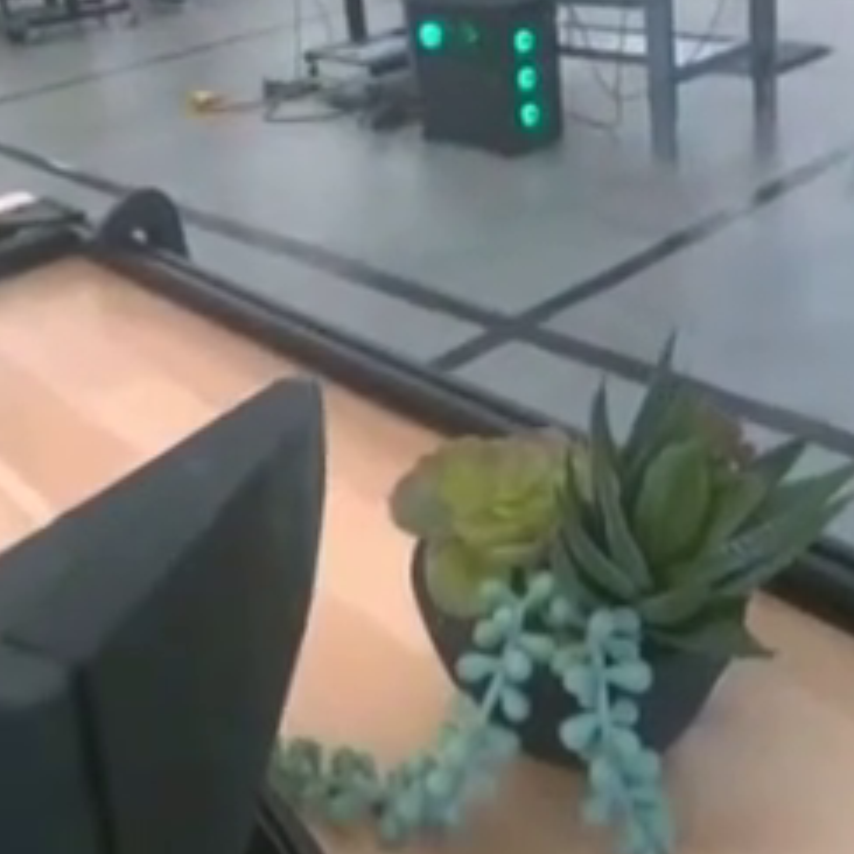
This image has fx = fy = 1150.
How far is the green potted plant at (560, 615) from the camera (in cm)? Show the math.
Real span: about 13.6 cm
Edge pixels: (454, 827), (679, 381)
Span in the image = sqrt((679 - 454)^2 + (827 - 381)^2) = 500 px
Distance from the camera = focal length * real span / span in the image = 1150 * 13.6 / 500 = 31.3 cm
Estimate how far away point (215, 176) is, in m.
3.669
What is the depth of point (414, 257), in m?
2.890
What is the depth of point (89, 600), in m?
0.066
